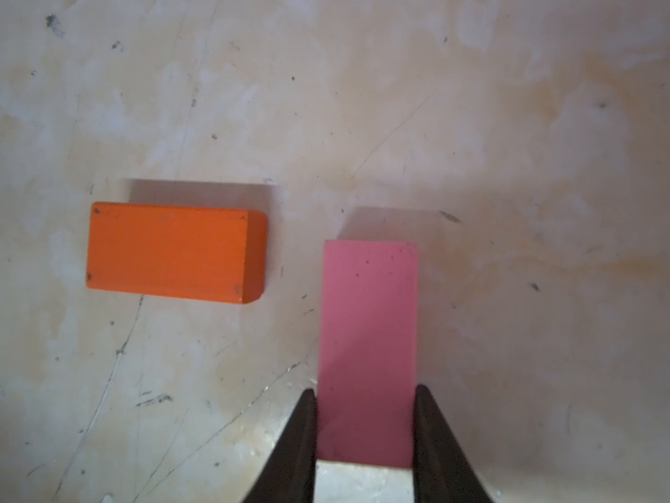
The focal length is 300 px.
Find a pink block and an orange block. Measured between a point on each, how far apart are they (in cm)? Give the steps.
Pink block: at (368, 319), depth: about 8.7 cm
Orange block: at (187, 252), depth: about 10.0 cm
Gap across the image: about 6.2 cm
Depth gap = 10.0 - 8.7 = 1.3 cm
Straight-line distance = sqrt(gap across the image^2 + depth gap^2) = sqrt(6.2^2 + 1.3^2) = 6.3 cm
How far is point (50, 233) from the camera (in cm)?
12.6
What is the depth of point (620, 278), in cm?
9.6
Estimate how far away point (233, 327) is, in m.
0.113
